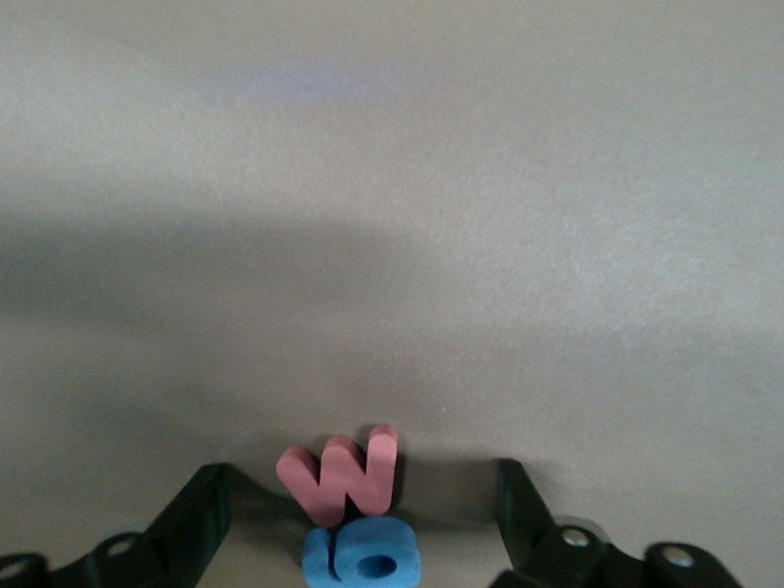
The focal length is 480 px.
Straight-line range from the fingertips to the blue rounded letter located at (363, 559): 3.0 cm.
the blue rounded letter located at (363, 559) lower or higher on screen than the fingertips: Lower.
